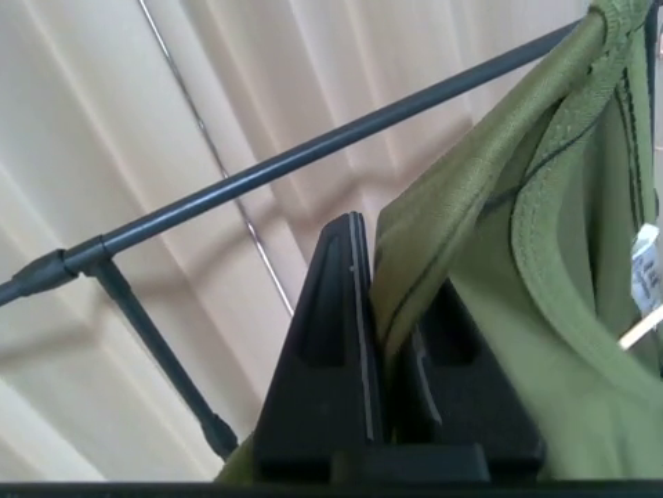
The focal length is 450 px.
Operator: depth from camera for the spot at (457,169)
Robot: The spot at (457,169) sits about 9.4cm away.
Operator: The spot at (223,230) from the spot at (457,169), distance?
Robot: Roughly 58.0cm in a straight line.
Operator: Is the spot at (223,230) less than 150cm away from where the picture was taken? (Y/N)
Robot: Y
